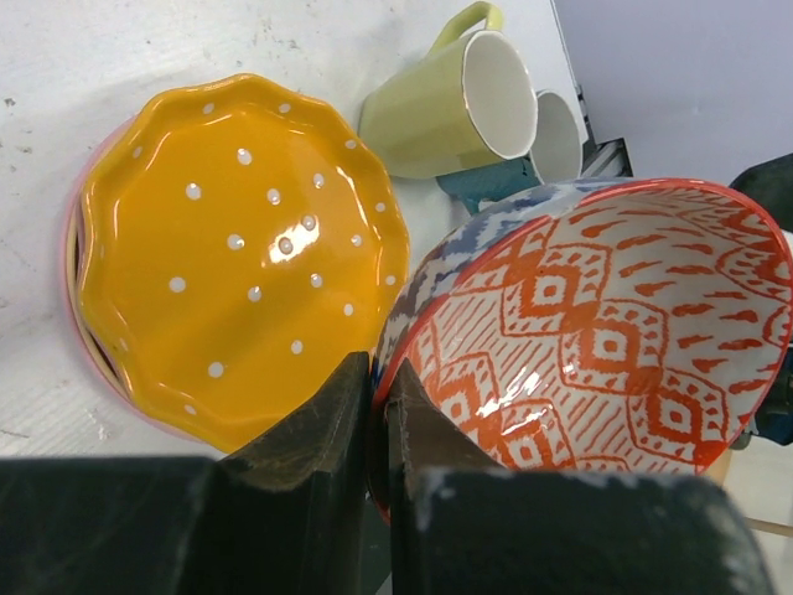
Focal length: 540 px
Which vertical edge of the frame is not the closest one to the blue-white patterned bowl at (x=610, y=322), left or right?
Left.
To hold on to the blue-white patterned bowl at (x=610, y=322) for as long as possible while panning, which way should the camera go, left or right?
Right.
